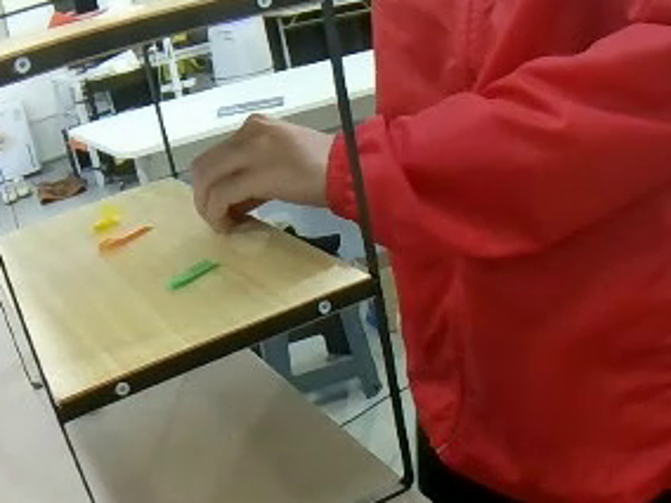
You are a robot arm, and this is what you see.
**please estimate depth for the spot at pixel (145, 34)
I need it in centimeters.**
41.6

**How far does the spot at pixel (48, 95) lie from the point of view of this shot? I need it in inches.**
224.4

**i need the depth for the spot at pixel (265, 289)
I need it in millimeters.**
527

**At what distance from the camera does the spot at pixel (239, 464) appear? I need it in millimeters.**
638

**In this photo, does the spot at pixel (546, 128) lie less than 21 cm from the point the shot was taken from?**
no

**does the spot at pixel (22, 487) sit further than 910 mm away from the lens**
no

